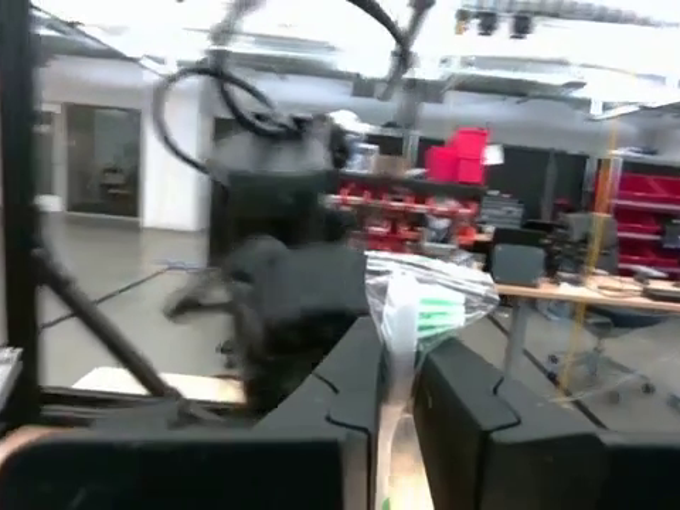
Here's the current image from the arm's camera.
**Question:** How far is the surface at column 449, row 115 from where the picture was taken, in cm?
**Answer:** 500

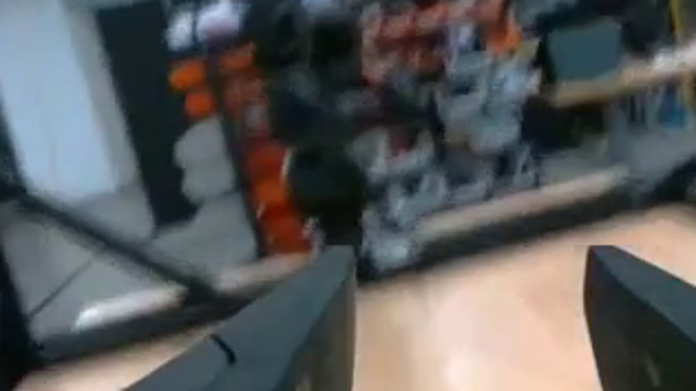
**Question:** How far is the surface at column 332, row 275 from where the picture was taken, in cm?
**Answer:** 9

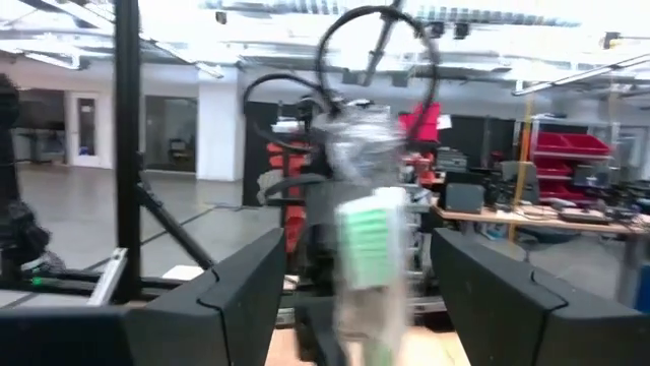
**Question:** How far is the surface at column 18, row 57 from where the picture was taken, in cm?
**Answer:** 493

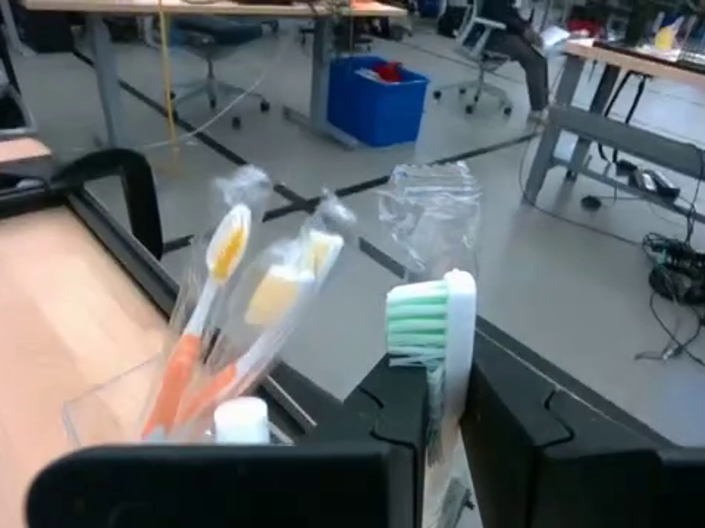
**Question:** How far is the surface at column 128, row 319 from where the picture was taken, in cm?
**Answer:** 38

